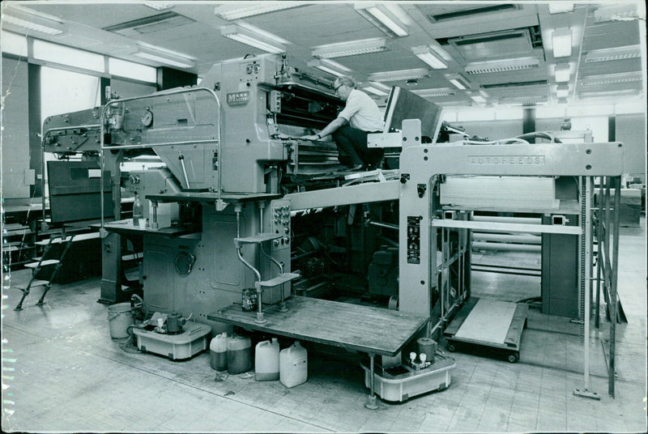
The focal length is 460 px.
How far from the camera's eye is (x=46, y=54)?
7602 mm

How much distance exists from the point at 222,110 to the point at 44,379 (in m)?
2.38

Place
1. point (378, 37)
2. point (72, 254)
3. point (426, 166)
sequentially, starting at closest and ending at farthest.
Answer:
point (426, 166), point (72, 254), point (378, 37)

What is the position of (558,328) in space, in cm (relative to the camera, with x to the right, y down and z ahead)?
(215, 102, 423)

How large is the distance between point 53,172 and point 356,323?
12.0 feet

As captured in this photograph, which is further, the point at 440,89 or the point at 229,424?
the point at 440,89

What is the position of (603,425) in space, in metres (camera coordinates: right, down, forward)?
(1.56, 1.16, 2.57)

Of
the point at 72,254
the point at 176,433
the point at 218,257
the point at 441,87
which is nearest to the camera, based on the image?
the point at 176,433

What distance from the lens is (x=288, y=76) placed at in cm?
379

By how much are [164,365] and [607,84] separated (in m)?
12.7

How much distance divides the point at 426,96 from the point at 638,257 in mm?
7870

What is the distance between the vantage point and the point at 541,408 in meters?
2.75

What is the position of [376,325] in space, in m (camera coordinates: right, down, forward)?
(0.35, 0.74, 3.12)

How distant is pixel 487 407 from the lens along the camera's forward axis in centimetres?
278

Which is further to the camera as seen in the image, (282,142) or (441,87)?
(441,87)

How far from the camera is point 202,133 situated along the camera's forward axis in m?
3.93

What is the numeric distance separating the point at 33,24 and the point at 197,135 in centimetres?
486

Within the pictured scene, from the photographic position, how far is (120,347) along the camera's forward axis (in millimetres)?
3807

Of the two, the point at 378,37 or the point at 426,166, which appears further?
the point at 378,37

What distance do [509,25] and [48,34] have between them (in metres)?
7.25

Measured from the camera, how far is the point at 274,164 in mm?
3789

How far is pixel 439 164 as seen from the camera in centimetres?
320

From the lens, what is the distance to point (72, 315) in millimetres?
4660
